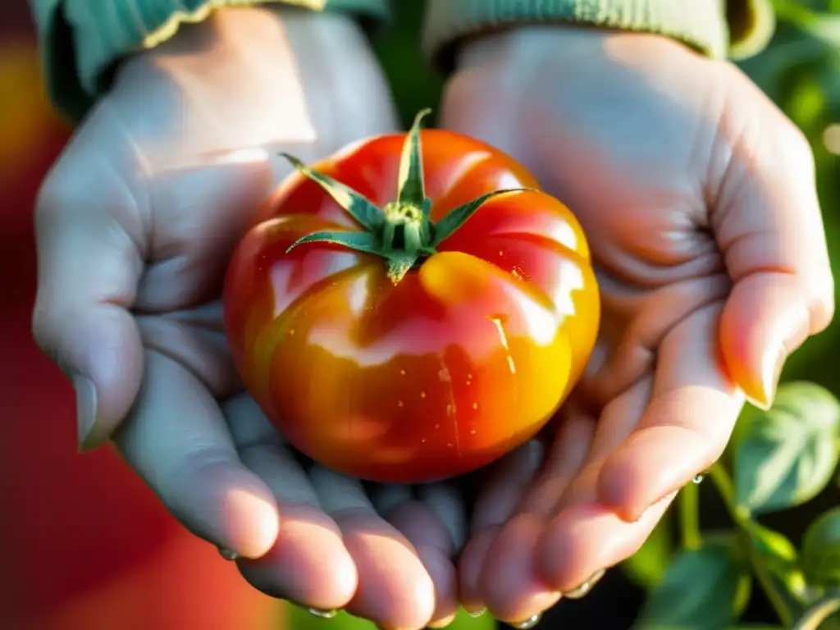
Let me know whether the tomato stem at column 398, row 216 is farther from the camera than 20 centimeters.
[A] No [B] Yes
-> [B] Yes
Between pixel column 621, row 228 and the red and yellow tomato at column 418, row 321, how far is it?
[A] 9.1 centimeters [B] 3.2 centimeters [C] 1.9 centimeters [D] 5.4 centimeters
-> [A] 9.1 centimeters
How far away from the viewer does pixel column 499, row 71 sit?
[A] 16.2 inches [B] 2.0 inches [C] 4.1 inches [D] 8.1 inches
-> [A] 16.2 inches
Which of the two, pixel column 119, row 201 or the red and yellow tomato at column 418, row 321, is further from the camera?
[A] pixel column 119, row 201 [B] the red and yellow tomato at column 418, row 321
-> [A] pixel column 119, row 201
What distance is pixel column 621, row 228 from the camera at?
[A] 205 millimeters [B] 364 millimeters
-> [B] 364 millimeters
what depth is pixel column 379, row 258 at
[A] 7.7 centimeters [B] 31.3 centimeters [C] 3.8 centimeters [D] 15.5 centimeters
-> [B] 31.3 centimeters
